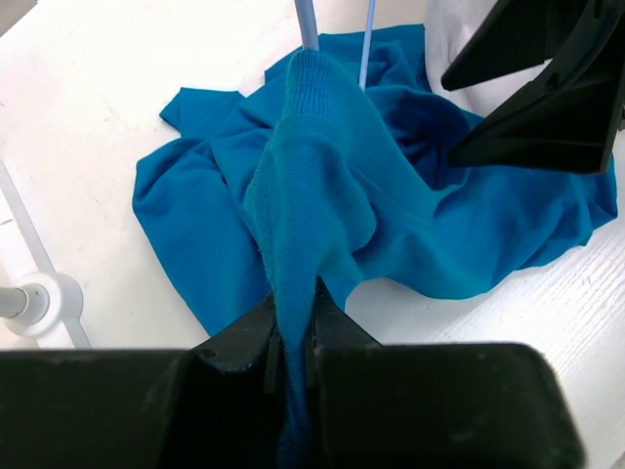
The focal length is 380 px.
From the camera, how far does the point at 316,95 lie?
0.096 metres

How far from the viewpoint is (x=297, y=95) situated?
0.095 metres

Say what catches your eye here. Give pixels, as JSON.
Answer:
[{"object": "hanger", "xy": [306, 21]}]

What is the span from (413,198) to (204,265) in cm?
18.9

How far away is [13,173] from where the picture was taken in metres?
0.386

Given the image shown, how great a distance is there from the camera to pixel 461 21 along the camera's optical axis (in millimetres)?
344

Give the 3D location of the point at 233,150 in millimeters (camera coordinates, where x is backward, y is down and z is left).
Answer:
(-320, -75, 68)

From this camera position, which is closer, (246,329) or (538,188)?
(246,329)

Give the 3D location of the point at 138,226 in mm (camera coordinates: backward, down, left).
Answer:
(-357, -13, 166)

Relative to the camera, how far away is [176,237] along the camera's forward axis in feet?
1.030

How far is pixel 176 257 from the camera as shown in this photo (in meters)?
0.312

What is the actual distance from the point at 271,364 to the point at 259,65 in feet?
1.179

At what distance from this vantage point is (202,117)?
1.191 ft

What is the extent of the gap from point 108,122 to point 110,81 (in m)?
0.046

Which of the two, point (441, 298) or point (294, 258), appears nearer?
point (294, 258)

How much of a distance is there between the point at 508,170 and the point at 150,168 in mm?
295

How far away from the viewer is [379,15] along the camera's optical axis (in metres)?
0.366

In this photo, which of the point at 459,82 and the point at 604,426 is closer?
the point at 459,82
